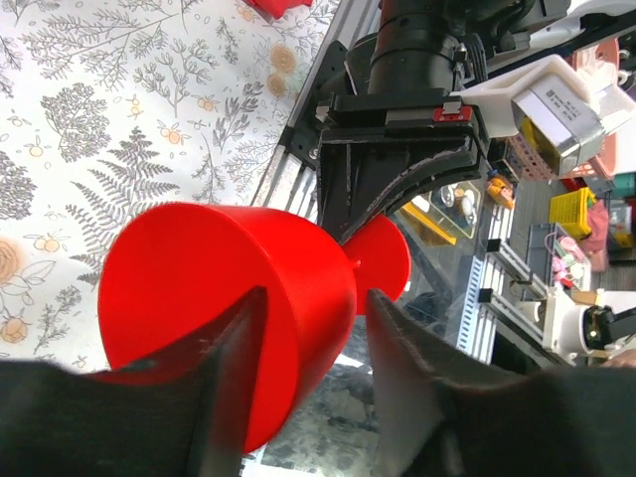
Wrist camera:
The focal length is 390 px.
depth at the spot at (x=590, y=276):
3347 mm.
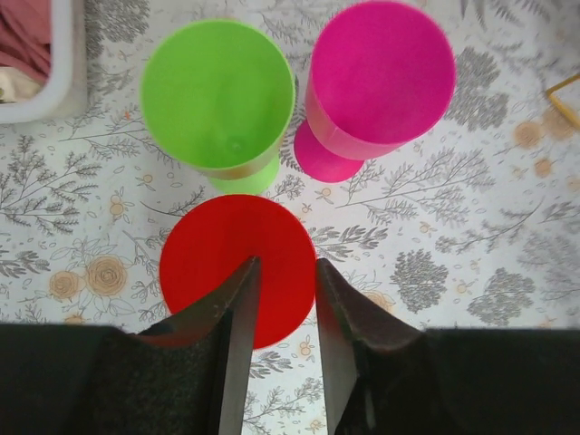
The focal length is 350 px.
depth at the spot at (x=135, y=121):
348 mm.
